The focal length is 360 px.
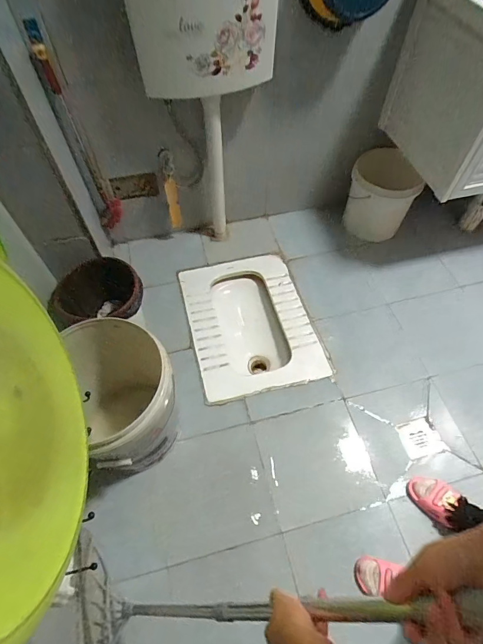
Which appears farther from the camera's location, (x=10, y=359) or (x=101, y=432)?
(x=101, y=432)

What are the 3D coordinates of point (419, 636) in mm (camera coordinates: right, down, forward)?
(156, 276, 319)

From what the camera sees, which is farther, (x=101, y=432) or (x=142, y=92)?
(x=101, y=432)

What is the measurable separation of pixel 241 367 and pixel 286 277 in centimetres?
38.8

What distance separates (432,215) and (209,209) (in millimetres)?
888

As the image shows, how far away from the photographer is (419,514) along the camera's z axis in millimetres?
989

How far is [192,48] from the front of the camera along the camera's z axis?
34.59 inches

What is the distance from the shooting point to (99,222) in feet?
4.44

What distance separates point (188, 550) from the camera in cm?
93.9

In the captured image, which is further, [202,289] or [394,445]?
[202,289]

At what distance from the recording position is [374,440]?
110.3 centimetres

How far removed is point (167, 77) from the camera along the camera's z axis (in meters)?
0.95

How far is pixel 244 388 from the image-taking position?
117.9cm

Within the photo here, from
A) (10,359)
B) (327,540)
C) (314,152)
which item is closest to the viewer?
(10,359)

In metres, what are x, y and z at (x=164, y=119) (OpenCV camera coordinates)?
(-0.228, -0.597, 1.070)

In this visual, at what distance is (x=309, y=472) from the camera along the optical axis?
3.459 ft

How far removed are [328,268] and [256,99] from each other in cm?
62.7

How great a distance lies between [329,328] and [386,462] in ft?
1.58

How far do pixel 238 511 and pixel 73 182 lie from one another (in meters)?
1.15

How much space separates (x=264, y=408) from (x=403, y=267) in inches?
31.57

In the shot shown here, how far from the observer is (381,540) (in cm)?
95.2

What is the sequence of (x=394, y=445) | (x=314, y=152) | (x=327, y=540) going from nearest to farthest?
(x=327, y=540) < (x=394, y=445) < (x=314, y=152)

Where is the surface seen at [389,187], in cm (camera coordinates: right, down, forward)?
(52.8, -48.2, 130.2)
